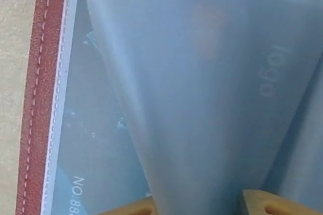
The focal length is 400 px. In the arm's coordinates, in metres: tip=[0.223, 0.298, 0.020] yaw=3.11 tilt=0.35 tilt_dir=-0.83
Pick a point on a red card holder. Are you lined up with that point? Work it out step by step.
Red card holder: at (49, 30)
Going straight down, the gripper lands at: (209, 209)
Gap right in the image ≈ -0.044 m
Gap up in the image ≈ 0.041 m
Image right, in the arm's axes = (cos(yaw), sin(yaw)) = (cos(3.11), sin(3.11)) = (-1.000, 0.032)
Image up, in the arm's axes = (-sin(yaw), cos(yaw)) = (-0.032, -1.000)
Move = gap right × image right + gap up × image up = -0.044 × (-1.000, 0.032) + 0.041 × (-0.032, -1.000) = (0.043, -0.042) m
New position = tip + move = (0.223, 0.298) + (0.043, -0.042) = (0.266, 0.256) m
Length of the move = √(0.043² + (-0.042)²) = 0.060 m
Lined up (within 0.02 m)? 0.060 ≥ 0.02, so no
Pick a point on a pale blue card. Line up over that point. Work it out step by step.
Pale blue card: at (73, 161)
Going straight down, the gripper lands at: (209, 209)
Gap right in the image ≈ -0.040 m
Gap up in the image ≈ 0.005 m
Image right, in the arm's axes = (cos(yaw), sin(yaw)) = (cos(3.11), sin(3.11)) = (-1.000, 0.032)
Image up, in the arm's axes = (-sin(yaw), cos(yaw)) = (-0.032, -1.000)
Move = gap right × image right + gap up × image up = -0.040 × (-1.000, 0.032) + 0.005 × (-0.032, -1.000) = (0.040, -0.006) m
New position = tip + move = (0.223, 0.298) + (0.040, -0.006) = (0.263, 0.292) m
Length of the move = √(0.040² + (-0.006)²) = 0.040 m
Lined up before moving (within 0.02 m)? 0.040 ≥ 0.02, so no
